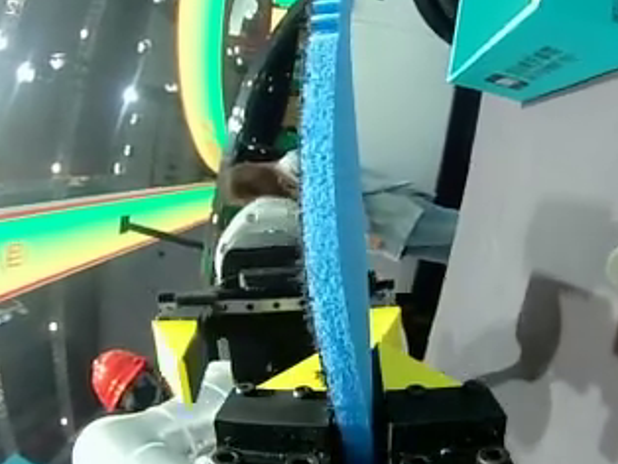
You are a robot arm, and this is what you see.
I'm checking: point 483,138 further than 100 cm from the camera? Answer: nope
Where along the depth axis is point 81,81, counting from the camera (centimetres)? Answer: 518.3 cm
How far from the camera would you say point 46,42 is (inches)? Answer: 174.2 in
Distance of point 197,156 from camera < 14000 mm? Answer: yep
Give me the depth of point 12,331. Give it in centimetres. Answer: 480.3 cm
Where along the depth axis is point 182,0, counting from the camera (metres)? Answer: 5.793 m
